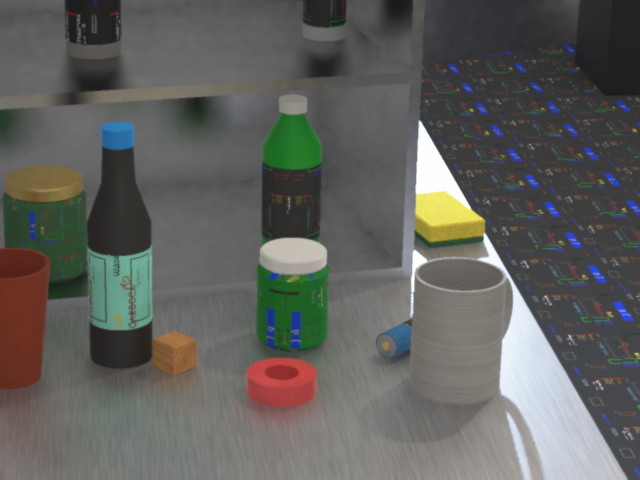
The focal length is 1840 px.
**Give the depth of point 62,477 relative to the camera.**
approx. 1.54 m

**Is the bottle located at 119,258 in excess of 2.8 m from the lens?**
nope

**Tell me the distance between the camera and the mug located at 458,329.**
approx. 1.66 m

**What distance separates point 338,232 from the camera?**
approx. 2.06 m

